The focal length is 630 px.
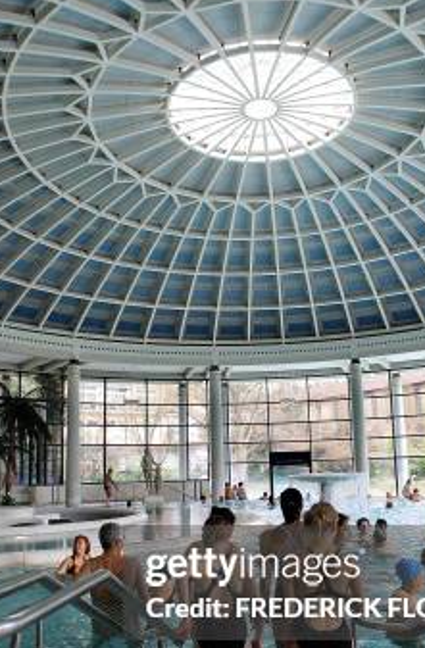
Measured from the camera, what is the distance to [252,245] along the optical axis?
2846 centimetres

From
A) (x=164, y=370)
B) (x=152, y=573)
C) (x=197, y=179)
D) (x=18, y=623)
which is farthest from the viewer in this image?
(x=164, y=370)

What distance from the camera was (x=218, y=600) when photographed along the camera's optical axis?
5.33 m

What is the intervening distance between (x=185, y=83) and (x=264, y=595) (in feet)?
52.6

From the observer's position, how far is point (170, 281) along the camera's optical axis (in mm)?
30820

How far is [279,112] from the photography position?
798 inches

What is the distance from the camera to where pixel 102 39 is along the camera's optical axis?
15.5 metres

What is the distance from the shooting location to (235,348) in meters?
33.5

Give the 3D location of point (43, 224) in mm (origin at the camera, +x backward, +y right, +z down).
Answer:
(-25282, -6646, -3848)

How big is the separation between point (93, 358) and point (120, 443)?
8.49 metres

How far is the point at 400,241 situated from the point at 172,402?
18.0 m

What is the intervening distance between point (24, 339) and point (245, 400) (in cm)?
1903

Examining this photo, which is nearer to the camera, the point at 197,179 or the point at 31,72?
the point at 31,72

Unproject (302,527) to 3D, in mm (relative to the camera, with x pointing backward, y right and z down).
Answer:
(-5448, 808, 1826)

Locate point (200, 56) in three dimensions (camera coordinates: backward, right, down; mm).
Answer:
(-17527, -300, -7040)

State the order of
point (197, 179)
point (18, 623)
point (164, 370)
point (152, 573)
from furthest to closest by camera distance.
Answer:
1. point (164, 370)
2. point (197, 179)
3. point (152, 573)
4. point (18, 623)

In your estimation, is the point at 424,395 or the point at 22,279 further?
the point at 424,395

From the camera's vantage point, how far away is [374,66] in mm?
17337

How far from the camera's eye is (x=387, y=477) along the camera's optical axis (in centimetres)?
3960

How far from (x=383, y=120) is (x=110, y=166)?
29.6 feet

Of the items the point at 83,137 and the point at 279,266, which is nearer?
the point at 83,137

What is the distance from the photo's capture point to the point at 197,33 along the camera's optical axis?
16769 mm

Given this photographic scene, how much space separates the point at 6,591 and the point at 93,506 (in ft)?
85.6
